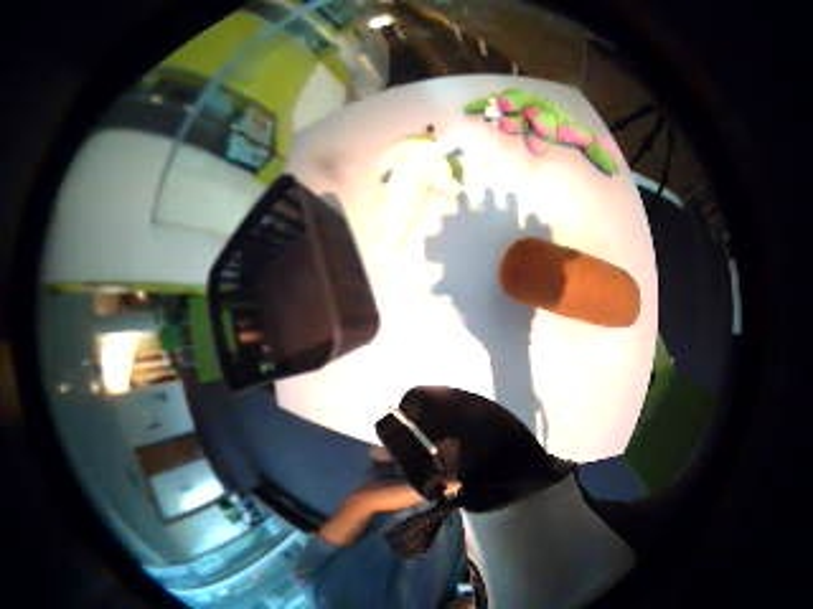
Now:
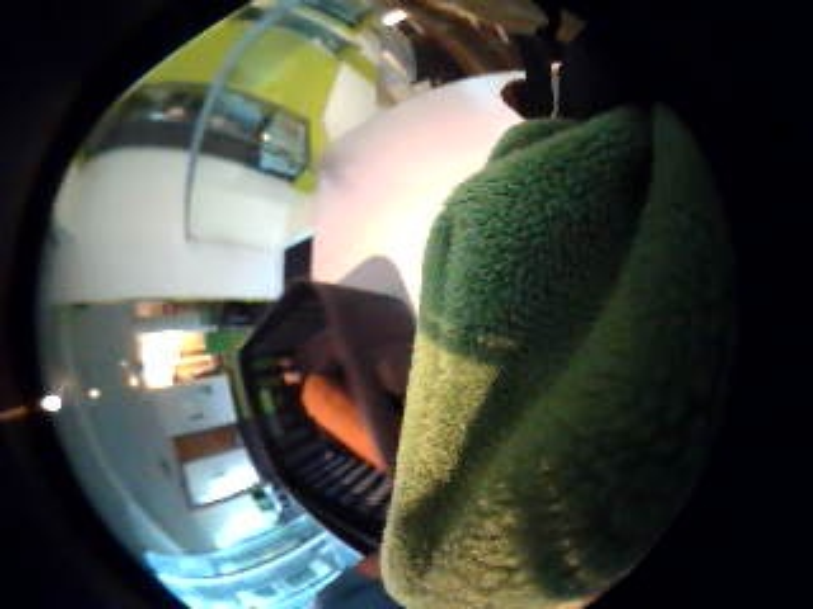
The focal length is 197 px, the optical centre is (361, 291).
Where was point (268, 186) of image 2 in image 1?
[232, 177]
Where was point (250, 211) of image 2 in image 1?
[212, 201]
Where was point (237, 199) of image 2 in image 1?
[201, 188]
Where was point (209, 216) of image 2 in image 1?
[174, 203]
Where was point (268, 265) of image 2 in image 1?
hidden
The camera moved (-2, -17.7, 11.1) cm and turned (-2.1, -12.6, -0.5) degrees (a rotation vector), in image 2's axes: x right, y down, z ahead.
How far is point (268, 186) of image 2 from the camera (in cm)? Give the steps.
Match in image 1: (232, 177)
Lens distortion: too large to triangulate
Depth by eye ≈ 162.5 cm
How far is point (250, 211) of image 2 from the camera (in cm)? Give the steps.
Match in image 1: (212, 201)
Lens distortion: too large to triangulate
Depth by eye ≈ 153.1 cm
